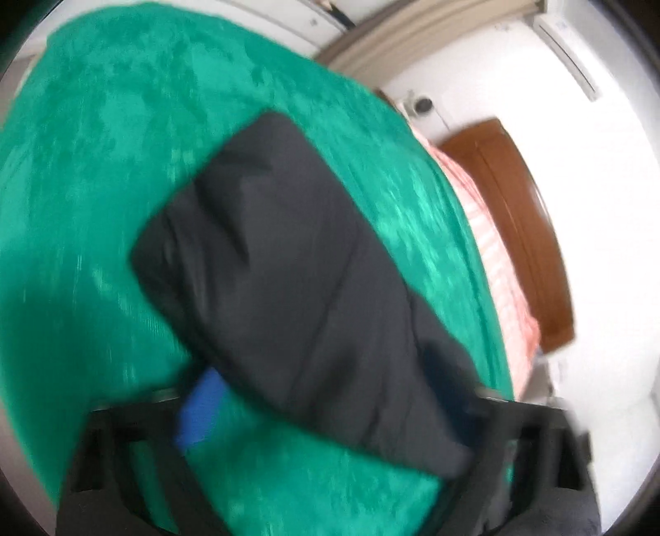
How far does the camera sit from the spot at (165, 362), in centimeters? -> 8.8 cm
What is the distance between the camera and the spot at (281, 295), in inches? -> 4.4 in
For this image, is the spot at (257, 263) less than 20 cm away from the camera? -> yes
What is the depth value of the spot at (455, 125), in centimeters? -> 155.1 cm
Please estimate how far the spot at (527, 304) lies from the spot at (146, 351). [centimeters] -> 211.0 cm
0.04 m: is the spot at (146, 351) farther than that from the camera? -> yes
